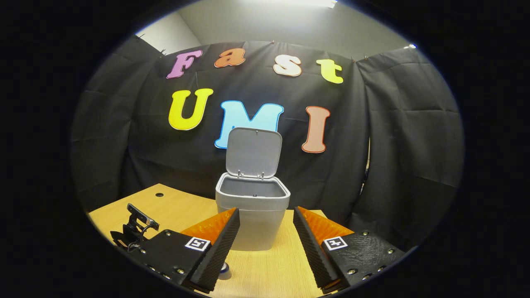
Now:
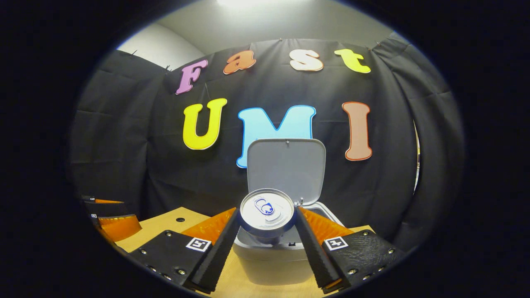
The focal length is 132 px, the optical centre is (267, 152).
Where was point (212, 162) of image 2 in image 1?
[192, 142]
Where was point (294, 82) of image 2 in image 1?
[272, 83]
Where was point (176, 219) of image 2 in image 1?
[155, 194]
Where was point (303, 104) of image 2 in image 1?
[275, 102]
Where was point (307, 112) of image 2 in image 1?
[276, 110]
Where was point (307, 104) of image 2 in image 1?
[278, 103]
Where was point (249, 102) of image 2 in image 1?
[231, 95]
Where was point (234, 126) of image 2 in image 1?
[215, 113]
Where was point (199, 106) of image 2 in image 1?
[187, 92]
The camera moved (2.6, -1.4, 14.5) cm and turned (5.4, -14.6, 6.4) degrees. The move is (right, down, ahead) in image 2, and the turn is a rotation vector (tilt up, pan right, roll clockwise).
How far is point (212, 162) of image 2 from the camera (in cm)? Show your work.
In image 1: (192, 142)
Lens distortion: too large to triangulate
Depth ≈ 61.6 cm
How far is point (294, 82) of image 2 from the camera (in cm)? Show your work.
In image 1: (272, 83)
Lens distortion: too large to triangulate
Depth ≈ 53.8 cm
